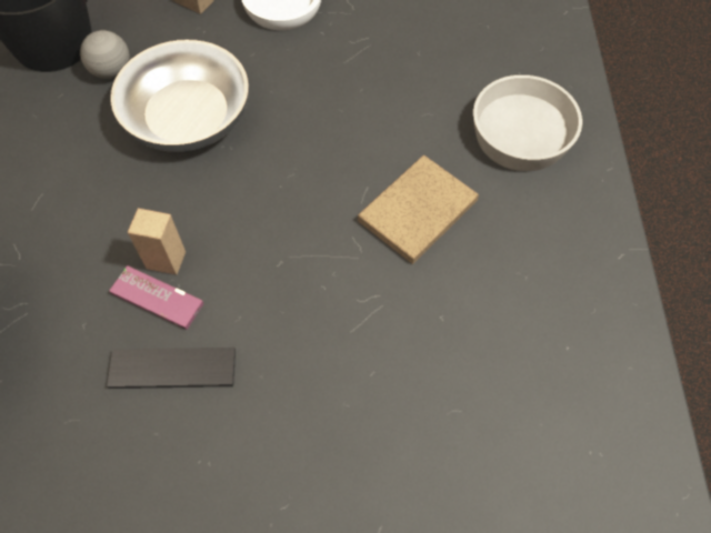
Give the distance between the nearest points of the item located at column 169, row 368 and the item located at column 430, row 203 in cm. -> 15
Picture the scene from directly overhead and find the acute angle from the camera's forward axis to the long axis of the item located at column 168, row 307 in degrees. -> 64
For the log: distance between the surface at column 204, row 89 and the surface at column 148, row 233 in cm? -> 19
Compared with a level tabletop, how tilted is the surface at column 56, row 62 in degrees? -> 80
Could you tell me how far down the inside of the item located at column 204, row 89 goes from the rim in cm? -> 3
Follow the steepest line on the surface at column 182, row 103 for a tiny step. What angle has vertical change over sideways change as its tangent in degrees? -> 0
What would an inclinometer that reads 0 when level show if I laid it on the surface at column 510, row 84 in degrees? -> 78
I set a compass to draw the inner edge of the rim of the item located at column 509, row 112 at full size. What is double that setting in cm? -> 9
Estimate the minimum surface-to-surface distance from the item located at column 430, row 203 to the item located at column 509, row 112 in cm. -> 4
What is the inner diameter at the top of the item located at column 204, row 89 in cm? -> 11
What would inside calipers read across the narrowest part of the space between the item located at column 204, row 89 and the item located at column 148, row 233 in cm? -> 8
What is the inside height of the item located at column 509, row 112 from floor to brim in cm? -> 2
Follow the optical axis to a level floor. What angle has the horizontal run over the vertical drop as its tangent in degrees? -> 28
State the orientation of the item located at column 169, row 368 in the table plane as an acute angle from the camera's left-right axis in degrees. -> 1
